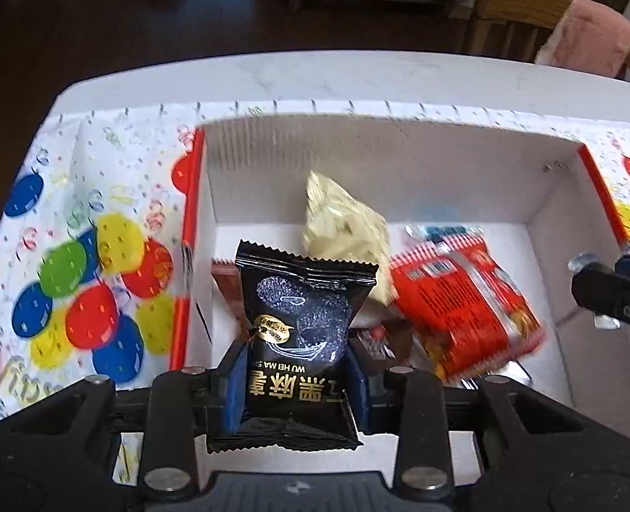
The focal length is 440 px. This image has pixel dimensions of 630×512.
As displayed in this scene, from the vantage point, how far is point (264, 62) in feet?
1.49

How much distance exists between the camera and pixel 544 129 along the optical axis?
0.44 meters

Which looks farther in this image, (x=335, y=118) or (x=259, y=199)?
(x=259, y=199)

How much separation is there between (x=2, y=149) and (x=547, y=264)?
1.71m

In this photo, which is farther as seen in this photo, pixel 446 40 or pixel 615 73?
pixel 446 40

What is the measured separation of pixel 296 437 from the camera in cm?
13.2

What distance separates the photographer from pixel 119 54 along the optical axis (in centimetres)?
159.0

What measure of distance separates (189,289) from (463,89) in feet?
1.31

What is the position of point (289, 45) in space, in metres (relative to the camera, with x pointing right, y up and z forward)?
(-0.097, 0.853, 1.641)

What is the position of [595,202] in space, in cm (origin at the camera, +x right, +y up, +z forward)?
(20.1, 3.6, 26.6)

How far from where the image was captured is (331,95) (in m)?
0.43

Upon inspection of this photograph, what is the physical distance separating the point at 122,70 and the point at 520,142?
169.2 cm

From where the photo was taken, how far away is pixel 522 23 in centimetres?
66.6

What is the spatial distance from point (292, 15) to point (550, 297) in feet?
6.06

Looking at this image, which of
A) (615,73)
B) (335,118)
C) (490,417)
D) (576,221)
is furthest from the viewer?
(615,73)

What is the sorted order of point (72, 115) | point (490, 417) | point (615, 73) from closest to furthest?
point (490, 417) → point (72, 115) → point (615, 73)

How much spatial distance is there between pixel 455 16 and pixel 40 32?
2108 millimetres

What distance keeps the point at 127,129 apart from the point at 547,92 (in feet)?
1.64

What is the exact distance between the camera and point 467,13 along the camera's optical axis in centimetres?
185.6

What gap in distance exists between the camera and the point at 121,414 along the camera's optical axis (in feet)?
0.28

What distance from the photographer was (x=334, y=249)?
0.910 ft

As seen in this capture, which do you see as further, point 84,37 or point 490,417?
point 84,37

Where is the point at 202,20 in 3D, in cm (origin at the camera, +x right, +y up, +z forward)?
(-50.1, 106.2, 173.3)
